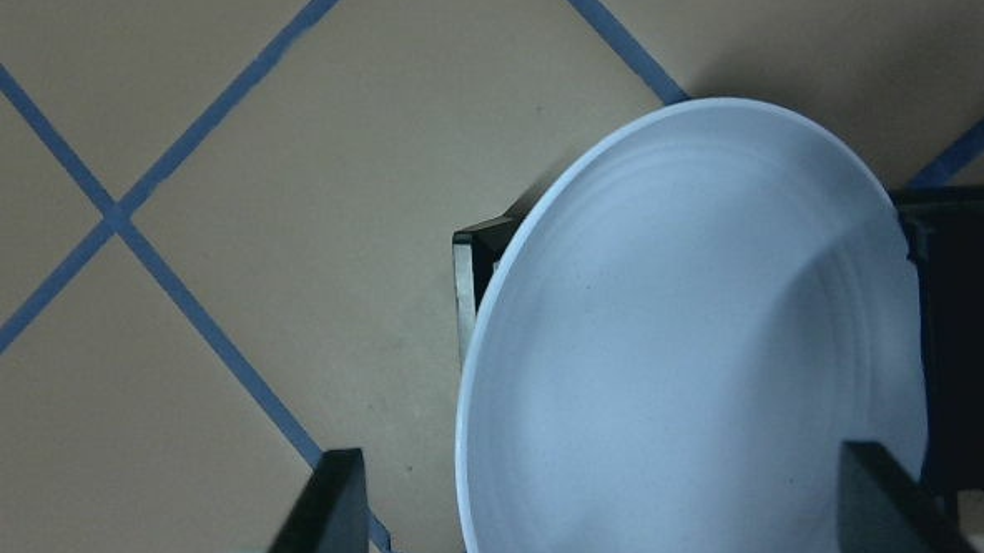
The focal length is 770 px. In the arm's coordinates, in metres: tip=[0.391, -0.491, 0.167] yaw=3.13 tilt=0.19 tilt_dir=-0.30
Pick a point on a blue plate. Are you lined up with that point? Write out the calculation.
Blue plate: pixel (698, 351)
Spot straight below the gripper: (631, 330)
Offset right in the image ~ 0.024 m
Offset up in the image ~ -0.010 m
Image right, in the arm's axes = (cos(yaw), sin(yaw)) = (cos(3.13), sin(3.13)) = (-1.000, 0.012)
Image up, in the arm's axes = (-sin(yaw), cos(yaw)) = (-0.012, -1.000)
Move = offset right * image right + offset up * image up = 0.024 * (-1.000, 0.012) + (-0.010) * (-0.012, -1.000) = (-0.024, 0.010) m
New position = tip + move = (0.391, -0.491) + (-0.024, 0.010) = (0.367, -0.481) m
Length of the move = sqrt((-0.024)**2 + 0.010**2) = 0.026 m
Lined up (within 0.02 m)? 0.026 >= 0.02, so no
